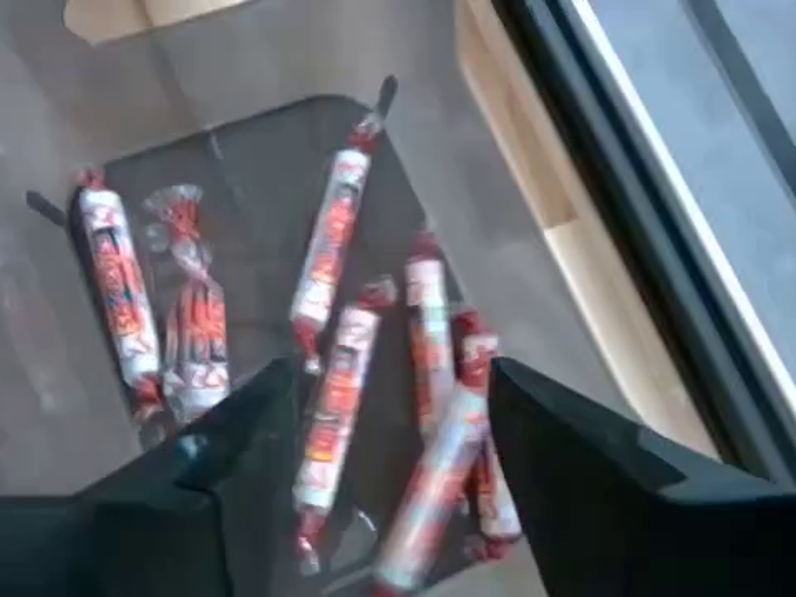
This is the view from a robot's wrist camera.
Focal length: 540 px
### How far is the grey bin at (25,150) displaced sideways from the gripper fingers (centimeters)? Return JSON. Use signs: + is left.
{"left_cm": 12.8}

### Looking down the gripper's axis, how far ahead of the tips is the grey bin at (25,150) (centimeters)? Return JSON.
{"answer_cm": 10.2}

